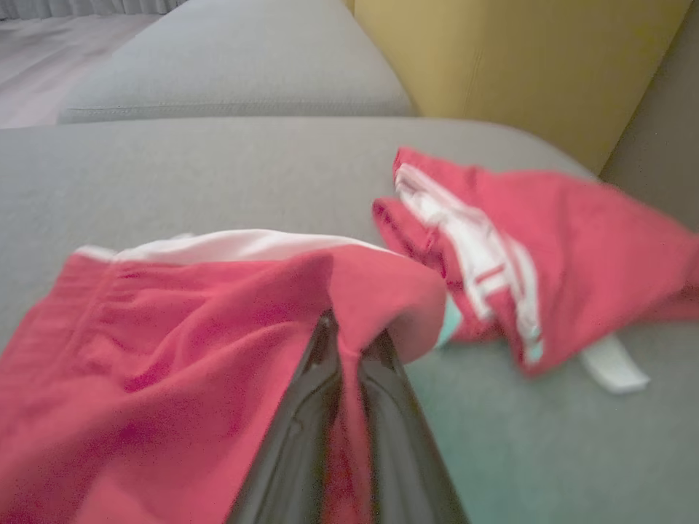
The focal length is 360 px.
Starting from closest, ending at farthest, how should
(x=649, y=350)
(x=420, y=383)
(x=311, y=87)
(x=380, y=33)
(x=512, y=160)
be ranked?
(x=420, y=383)
(x=649, y=350)
(x=512, y=160)
(x=311, y=87)
(x=380, y=33)

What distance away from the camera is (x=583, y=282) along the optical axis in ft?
0.588

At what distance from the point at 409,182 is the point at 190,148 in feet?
0.606

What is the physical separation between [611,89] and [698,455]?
1.824ft

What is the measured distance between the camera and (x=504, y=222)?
0.210 metres

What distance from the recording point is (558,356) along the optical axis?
15.6 centimetres

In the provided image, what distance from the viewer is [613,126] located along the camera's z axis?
56.9cm

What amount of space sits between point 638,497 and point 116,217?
11.80 inches

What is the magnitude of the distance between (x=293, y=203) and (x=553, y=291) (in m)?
0.166

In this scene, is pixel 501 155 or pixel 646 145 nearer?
pixel 501 155

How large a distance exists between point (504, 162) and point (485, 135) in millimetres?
78

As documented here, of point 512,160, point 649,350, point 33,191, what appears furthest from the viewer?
point 512,160

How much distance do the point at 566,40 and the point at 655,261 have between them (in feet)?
1.403

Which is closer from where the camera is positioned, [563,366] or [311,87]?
[563,366]

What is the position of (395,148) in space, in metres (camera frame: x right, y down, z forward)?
(0.041, -0.102, 0.333)

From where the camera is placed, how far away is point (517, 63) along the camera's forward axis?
49.4cm

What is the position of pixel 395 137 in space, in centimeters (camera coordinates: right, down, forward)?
(4.5, -12.2, 36.1)

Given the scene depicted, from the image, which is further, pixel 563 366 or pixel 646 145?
pixel 646 145

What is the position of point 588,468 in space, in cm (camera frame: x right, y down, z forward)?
(9.7, 8.4, 13.7)

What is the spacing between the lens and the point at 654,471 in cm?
13.7

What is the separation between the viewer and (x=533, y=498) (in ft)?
0.422

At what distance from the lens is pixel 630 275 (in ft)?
0.591

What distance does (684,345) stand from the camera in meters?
0.187
